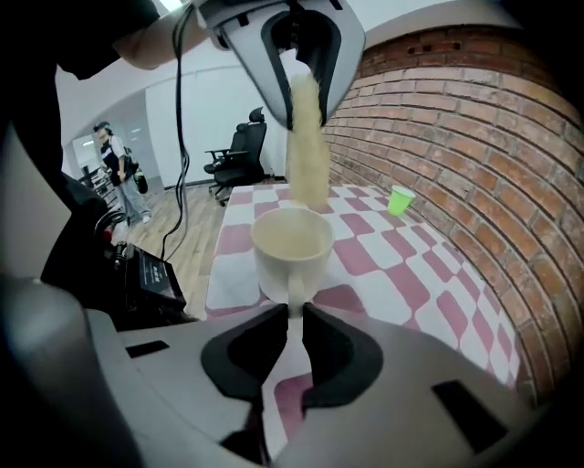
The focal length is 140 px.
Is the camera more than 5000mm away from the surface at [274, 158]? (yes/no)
No.
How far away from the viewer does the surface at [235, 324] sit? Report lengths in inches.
~2.6in.
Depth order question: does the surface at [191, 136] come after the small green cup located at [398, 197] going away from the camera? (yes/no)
Yes.
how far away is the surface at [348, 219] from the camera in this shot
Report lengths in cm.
~33.4cm.
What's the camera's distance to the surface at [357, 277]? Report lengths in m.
~0.206m.
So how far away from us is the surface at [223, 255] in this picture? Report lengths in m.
~0.225m.
